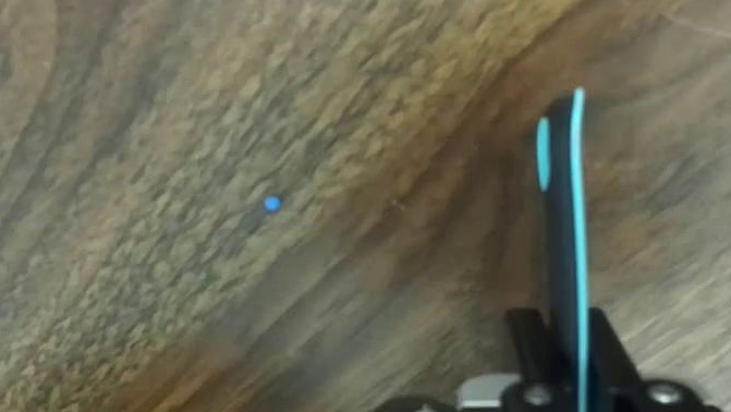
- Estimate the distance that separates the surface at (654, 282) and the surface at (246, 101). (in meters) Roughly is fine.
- They're about 0.10 meters apart.
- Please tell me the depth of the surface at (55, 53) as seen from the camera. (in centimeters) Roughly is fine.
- Approximately 18 centimeters.
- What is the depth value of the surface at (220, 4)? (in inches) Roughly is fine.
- I'd say 7 inches.
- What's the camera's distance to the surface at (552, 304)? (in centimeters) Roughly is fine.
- Roughly 17 centimeters.
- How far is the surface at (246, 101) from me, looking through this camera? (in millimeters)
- Maybe 181 millimeters.
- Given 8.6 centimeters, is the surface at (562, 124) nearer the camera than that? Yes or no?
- No.
